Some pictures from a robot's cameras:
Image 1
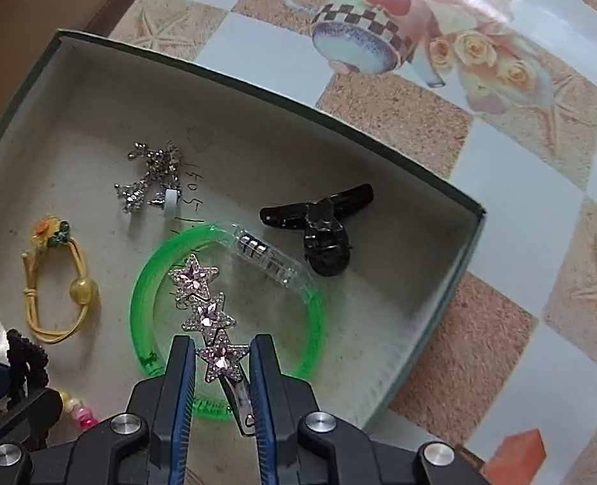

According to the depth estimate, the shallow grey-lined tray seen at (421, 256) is 15.4 cm from the camera.
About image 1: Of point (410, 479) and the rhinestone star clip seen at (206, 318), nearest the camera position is point (410, 479).
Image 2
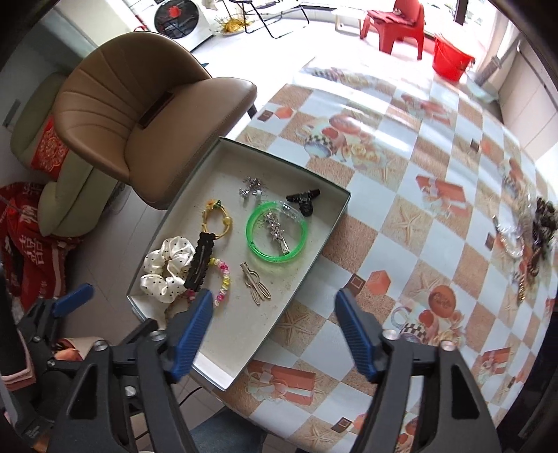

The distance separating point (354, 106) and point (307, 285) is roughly 30.4 cm.
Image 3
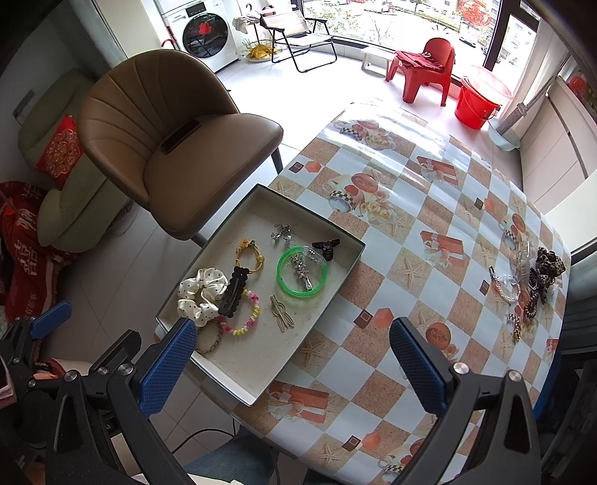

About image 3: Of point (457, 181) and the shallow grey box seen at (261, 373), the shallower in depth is the shallow grey box seen at (261, 373).
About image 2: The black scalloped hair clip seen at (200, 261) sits 27.8 cm from the camera.
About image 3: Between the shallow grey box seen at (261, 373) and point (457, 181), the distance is 52.9 cm.
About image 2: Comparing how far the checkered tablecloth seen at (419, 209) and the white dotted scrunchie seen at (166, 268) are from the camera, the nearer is the checkered tablecloth.
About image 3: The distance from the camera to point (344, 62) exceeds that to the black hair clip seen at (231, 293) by 115.0 cm.
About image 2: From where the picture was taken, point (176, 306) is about 28.4 cm away.
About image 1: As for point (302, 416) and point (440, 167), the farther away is point (440, 167).
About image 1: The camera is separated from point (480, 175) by 15.9 cm.
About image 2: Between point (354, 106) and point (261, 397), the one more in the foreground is point (261, 397).
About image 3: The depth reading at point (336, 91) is 133.0 cm.
